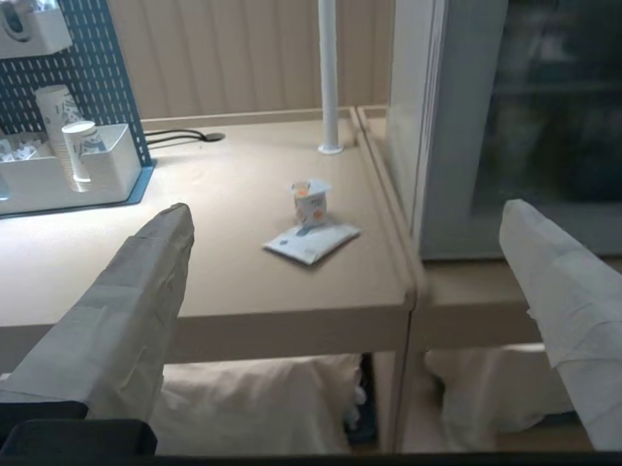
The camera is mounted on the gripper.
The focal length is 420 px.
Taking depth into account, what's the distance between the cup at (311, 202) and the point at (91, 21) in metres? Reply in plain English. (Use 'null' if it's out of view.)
Somewhere around 0.510 metres.

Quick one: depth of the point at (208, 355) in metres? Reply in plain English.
It's roughly 0.582 metres from the lens.

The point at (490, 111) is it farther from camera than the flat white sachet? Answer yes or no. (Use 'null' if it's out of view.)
No.

